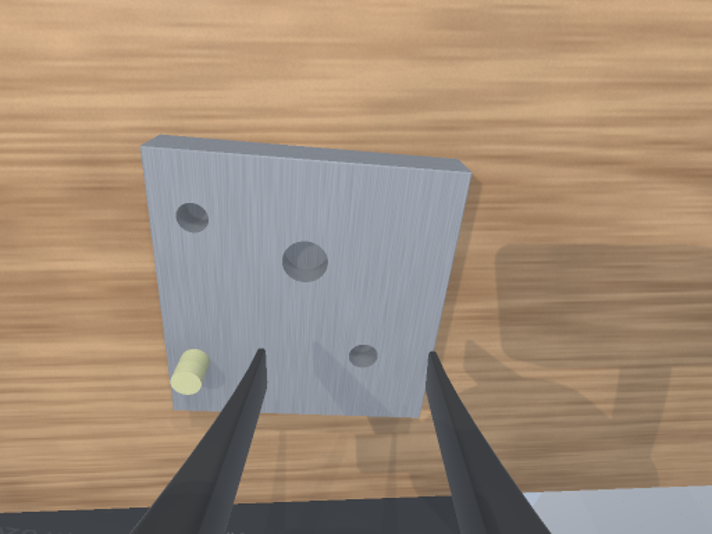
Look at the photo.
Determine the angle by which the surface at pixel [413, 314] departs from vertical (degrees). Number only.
90

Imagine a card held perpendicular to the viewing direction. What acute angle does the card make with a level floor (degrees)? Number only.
28

